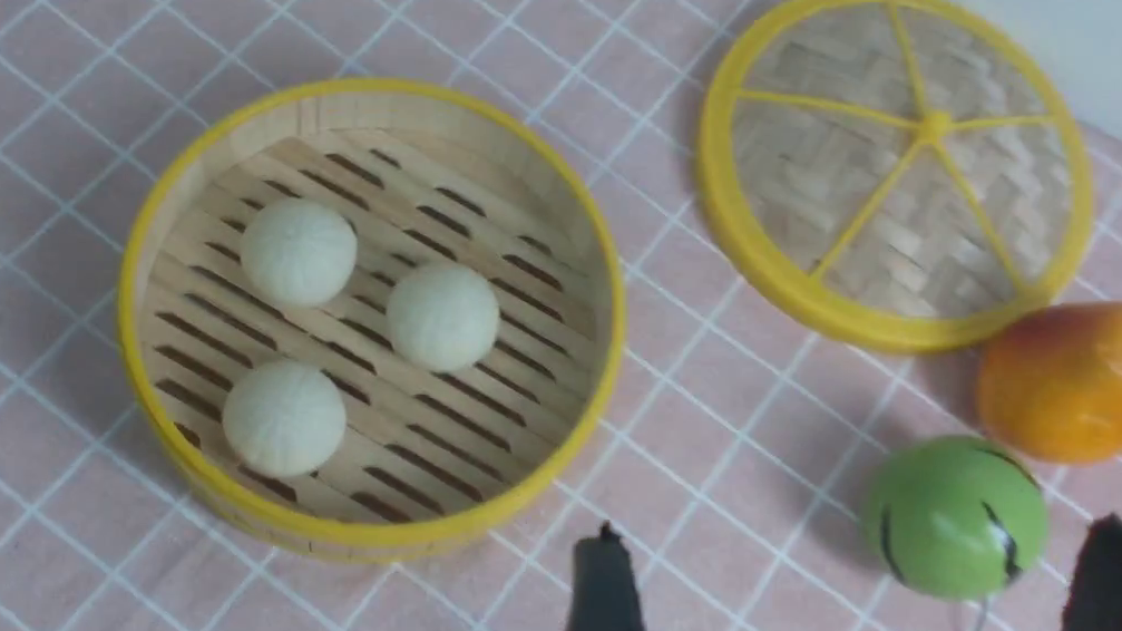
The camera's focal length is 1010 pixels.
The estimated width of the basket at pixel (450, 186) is 8.5 inches.
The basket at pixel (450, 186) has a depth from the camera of 19.5 inches.
